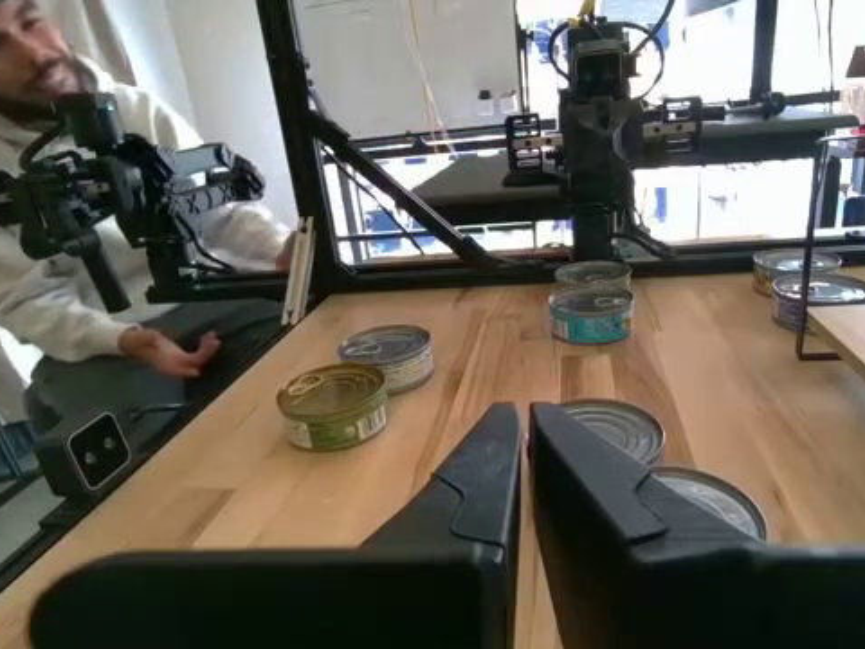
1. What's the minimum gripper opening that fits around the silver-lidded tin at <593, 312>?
The silver-lidded tin at <593, 312>: about 0.078 m.
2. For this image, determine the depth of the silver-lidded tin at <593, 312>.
I'd say 0.558 m.
